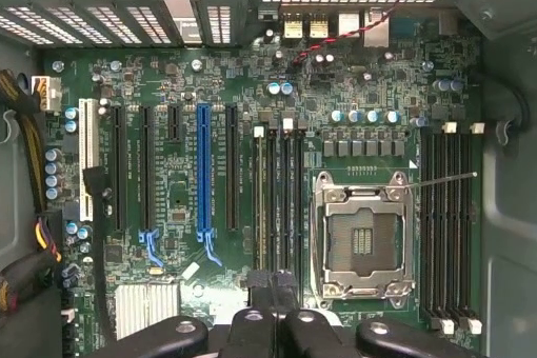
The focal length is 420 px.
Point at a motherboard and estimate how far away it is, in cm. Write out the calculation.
Pixel: (323, 168)
Opposite edges: (49, 189), (478, 181)
Size in pixels = sqrt((478 - 49)**2 + (189 - 181)**2) = 429 px
Real size ~ 31.4 cm
Distance = focal length * real size / size in pixels = 420 * 31.4 / 429 = 30.7 cm
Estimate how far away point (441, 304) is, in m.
0.305
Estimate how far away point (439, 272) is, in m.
0.306
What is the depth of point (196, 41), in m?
0.288
